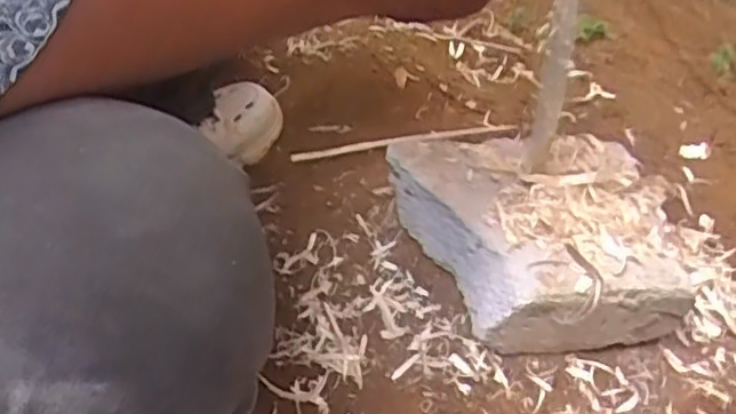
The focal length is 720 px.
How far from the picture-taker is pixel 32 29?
0.795ft

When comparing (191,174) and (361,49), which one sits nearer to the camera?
(191,174)

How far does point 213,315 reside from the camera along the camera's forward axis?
0.245m

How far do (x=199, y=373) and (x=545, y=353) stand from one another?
0.397m

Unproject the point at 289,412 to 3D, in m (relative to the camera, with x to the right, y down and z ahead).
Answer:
(-0.069, 0.181, 0.635)

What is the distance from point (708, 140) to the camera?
93.1 cm

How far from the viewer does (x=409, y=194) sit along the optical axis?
67.0 centimetres

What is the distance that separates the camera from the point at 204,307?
0.793 ft

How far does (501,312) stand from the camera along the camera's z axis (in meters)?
0.553

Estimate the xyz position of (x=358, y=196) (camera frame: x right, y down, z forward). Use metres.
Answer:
(-0.010, -0.011, 0.746)

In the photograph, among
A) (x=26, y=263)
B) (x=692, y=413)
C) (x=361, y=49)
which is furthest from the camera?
(x=361, y=49)

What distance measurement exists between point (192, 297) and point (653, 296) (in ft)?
1.337

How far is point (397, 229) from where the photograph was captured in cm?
71.0

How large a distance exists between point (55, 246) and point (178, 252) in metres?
0.037

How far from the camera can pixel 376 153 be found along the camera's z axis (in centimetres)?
78.7

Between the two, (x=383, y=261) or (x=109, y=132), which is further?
(x=383, y=261)

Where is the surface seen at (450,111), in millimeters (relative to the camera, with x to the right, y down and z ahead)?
(103, -119, 896)

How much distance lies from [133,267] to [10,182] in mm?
47

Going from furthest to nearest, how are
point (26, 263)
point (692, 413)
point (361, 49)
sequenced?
point (361, 49) > point (692, 413) > point (26, 263)

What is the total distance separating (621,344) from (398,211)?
24.1 centimetres

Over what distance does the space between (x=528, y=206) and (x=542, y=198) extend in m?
0.017

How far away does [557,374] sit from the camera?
571 millimetres

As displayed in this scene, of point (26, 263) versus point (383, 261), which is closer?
point (26, 263)
